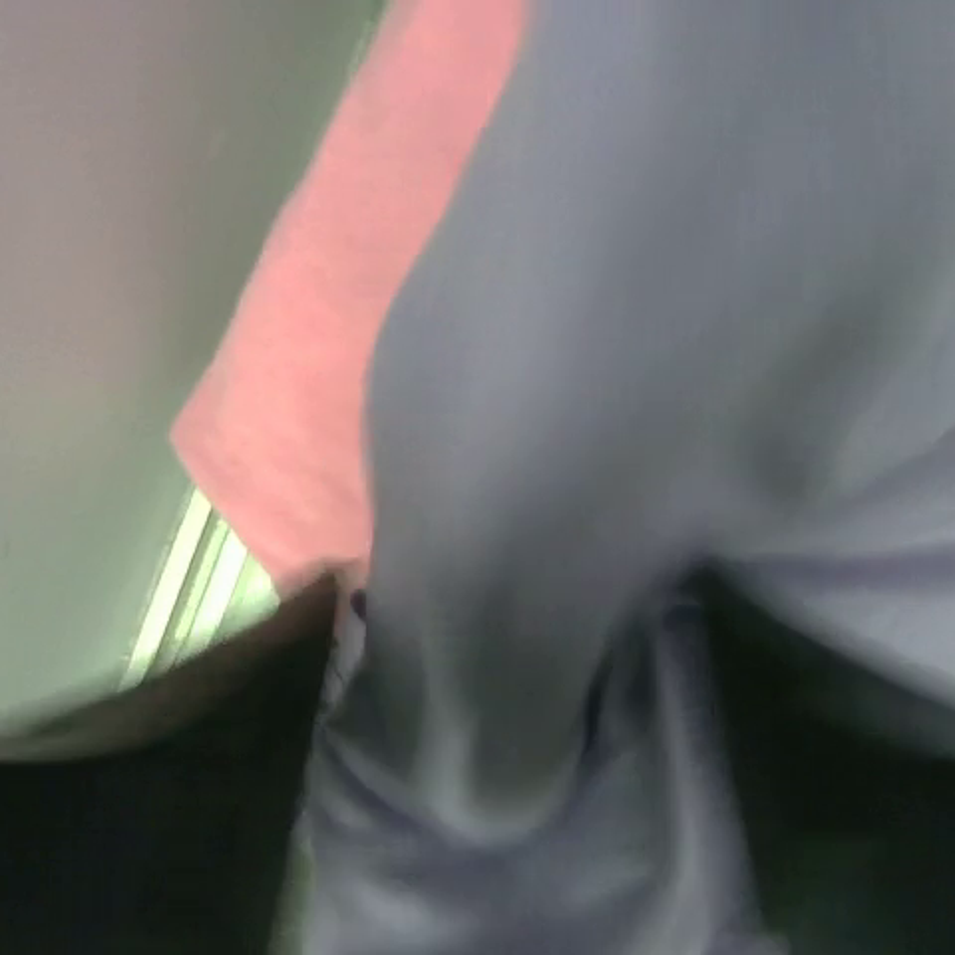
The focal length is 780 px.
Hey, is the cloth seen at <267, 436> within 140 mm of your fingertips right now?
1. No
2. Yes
2. Yes
